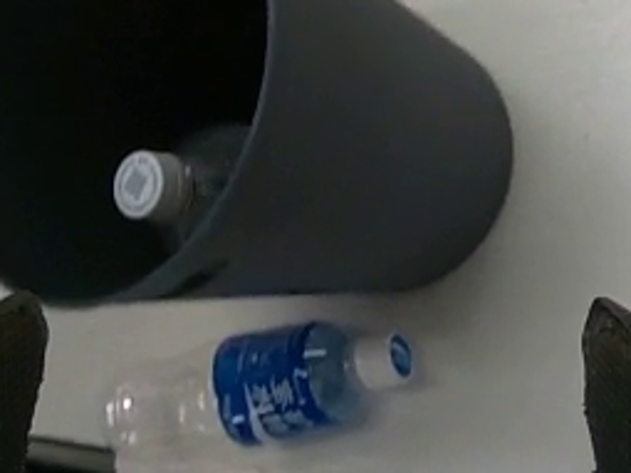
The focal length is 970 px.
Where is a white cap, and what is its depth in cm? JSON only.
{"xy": [149, 182], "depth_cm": 42.0}
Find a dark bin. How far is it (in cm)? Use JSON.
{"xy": [194, 16], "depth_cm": 50.9}
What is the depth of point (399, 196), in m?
0.437
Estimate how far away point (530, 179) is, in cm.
53.8
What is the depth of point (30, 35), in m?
0.457
